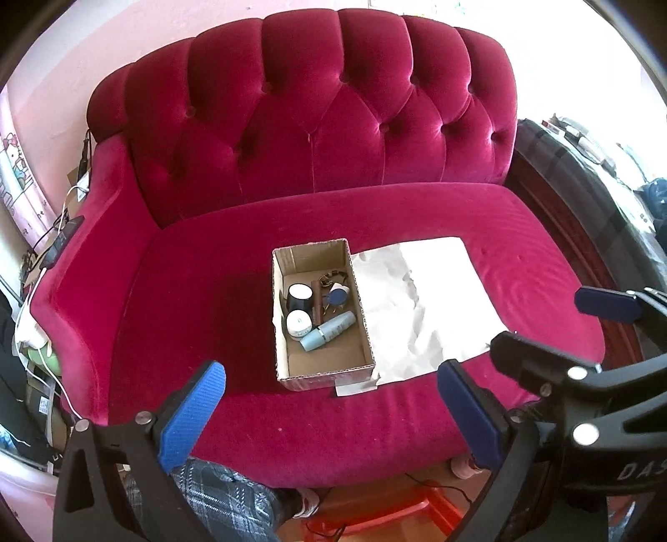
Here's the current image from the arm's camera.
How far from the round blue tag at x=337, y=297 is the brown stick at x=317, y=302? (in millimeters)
32
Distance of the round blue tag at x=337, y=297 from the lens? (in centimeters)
37.7
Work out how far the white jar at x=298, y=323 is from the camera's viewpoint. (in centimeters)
35.4
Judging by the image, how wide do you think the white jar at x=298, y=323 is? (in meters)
0.037
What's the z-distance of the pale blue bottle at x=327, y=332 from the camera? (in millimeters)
355
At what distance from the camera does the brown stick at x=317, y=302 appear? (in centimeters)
38.5
